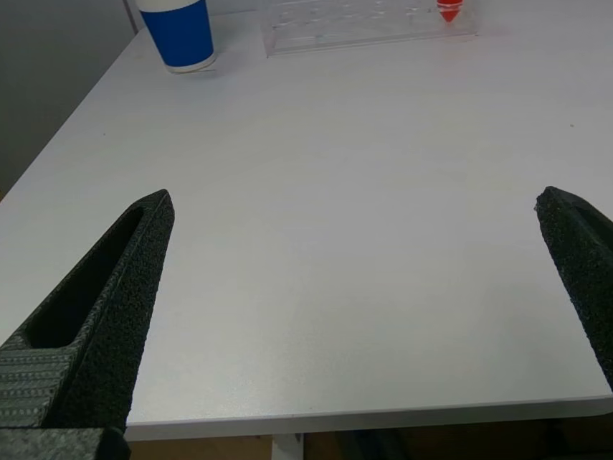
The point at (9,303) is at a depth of 11.7 inches.
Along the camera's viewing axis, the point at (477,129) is 14.0 inches out.
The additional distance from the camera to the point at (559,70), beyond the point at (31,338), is 12.6 inches.
